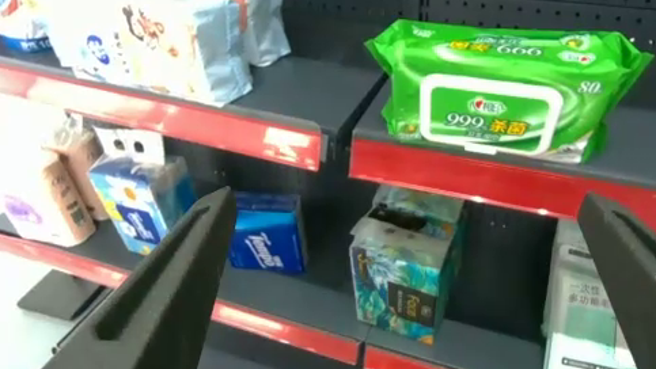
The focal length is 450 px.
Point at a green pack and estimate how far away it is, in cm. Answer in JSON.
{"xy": [503, 90], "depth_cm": 37.5}
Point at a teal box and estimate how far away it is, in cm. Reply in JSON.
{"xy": [406, 247], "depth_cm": 65.6}
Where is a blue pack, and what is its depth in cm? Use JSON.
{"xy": [266, 247], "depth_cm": 86.5}
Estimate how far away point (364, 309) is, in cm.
77.8
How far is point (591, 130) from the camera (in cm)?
38.5
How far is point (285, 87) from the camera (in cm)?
53.8
